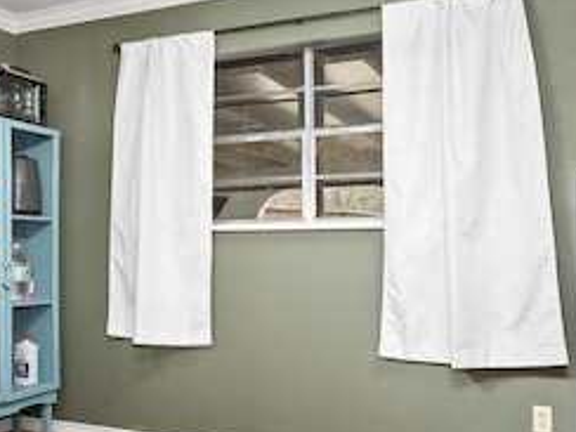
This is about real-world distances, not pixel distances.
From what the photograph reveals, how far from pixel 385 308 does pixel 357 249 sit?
0.32m

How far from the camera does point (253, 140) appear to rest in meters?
4.13

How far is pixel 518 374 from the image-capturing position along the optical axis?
11.6ft

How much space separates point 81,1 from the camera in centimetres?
441

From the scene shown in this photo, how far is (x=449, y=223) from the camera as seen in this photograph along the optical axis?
11.7ft

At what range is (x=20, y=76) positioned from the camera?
4.09 metres

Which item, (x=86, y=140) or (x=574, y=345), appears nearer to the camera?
(x=574, y=345)

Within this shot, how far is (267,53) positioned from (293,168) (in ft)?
1.97

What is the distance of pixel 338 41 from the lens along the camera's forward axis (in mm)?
4015

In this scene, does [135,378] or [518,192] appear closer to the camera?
[518,192]

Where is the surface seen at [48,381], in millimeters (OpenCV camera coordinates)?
(-1331, 915, 4140)

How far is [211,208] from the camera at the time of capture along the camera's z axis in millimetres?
4046

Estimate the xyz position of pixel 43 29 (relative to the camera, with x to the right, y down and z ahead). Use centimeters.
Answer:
(-145, -110, 459)

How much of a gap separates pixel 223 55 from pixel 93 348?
1745mm

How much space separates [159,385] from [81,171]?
1321mm

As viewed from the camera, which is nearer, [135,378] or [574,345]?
[574,345]

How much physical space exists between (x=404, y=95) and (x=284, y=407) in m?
1.58

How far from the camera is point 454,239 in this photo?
356cm

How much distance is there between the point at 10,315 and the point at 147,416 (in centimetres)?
94

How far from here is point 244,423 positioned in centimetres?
394

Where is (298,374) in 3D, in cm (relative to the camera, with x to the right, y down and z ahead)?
(4, 79, 386)
